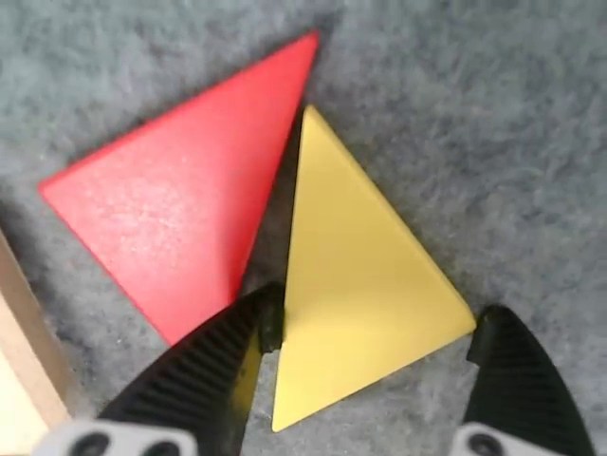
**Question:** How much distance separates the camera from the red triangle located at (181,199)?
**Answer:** about 99 millimetres

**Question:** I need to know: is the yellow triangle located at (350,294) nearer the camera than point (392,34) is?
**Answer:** nope

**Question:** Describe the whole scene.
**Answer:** A yellow triangular piece sits between two black gripper fingers, with a red triangular piece right beside it. Both are over a mottled grey surface. Part of a light tan object with a straight edge shows at the lower left.

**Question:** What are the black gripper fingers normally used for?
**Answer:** Grasping and holding objects

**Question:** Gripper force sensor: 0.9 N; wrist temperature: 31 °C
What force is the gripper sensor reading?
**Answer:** 0.9 N

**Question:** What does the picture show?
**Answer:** It shows a gripper's black fingers on either side of a yellow triangle, next to a red triangle on a grey surface.

